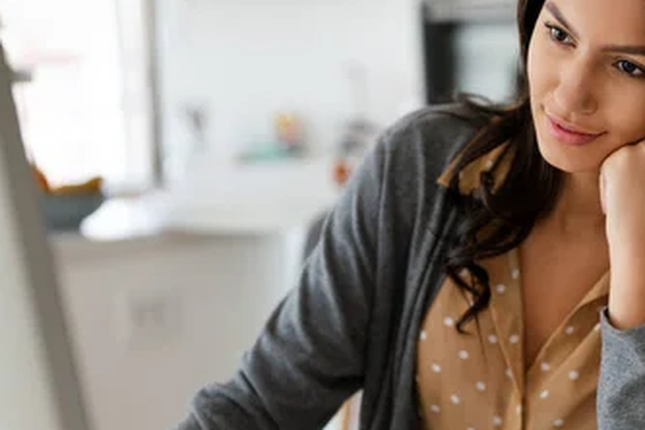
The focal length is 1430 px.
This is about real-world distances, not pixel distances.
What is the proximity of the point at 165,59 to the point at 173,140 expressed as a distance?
1.01ft

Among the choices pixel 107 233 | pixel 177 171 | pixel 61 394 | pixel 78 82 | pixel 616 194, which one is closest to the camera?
pixel 61 394

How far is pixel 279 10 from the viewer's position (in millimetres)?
5178

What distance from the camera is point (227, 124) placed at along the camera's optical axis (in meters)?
5.20

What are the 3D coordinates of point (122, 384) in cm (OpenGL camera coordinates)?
(-45, -38, -321)

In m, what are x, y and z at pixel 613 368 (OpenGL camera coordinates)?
(0.23, -0.12, -1.13)

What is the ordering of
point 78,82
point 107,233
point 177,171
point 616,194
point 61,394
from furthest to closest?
point 177,171, point 78,82, point 107,233, point 616,194, point 61,394

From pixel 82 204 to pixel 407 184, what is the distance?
1780 millimetres

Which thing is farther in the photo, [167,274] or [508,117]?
[167,274]

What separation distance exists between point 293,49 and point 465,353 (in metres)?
3.89

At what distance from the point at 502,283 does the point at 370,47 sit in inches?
150

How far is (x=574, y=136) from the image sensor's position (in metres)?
1.24

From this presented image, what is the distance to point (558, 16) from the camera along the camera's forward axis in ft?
4.06

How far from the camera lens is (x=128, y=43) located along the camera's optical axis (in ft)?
13.8

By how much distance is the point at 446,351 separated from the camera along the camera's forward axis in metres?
1.37

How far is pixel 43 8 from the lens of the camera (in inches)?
157

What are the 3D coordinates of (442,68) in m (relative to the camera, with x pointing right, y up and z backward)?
(0.41, 0.50, -4.86)

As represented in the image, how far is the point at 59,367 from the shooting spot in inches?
19.8

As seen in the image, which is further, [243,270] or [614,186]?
[243,270]

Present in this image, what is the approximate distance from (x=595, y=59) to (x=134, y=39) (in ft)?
10.3

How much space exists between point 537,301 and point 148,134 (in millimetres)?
2894

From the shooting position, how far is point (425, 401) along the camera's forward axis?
1.39 meters
